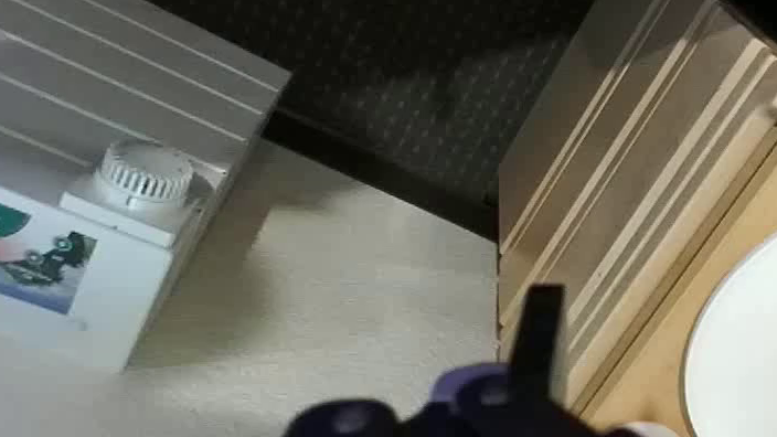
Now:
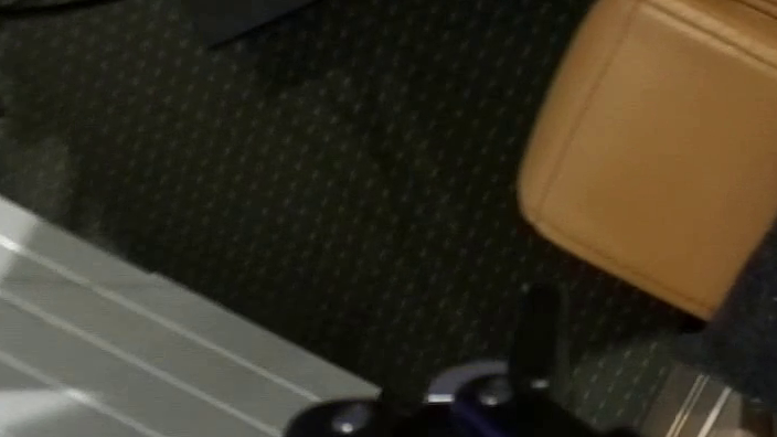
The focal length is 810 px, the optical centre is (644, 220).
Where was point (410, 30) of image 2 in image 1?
out of view
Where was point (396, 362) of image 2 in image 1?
[274, 63]
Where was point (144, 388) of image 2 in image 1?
[76, 44]
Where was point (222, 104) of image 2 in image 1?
out of view
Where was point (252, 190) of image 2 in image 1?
out of view
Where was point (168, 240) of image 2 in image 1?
out of view
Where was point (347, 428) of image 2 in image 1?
on the gripper
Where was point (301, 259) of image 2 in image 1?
out of view
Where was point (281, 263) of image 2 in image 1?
out of view
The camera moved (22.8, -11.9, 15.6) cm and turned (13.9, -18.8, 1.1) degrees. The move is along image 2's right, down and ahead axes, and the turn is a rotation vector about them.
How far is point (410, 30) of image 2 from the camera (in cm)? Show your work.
In image 1: out of view, so can't triangulate
Depth by eye ~ 104.9 cm
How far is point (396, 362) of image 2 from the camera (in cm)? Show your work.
In image 1: (274, 63)
Lens distortion: small
Without the rotation = (274, 63) rotated by (-13.9, 18.8, -1.1) degrees = (566, 272)
Shift in x = 566 - 396 = 170 px
Pixels from centre = 566 - 644 = -78 px
Depth = (focal length * move right - pixels from centre * move ahead) / shift = (810 * 22.8 - (-78) * 15.6) / 170 = (18468 - (-1216.8)) / 170 = 19684.8 / 170 = 115.8 cm
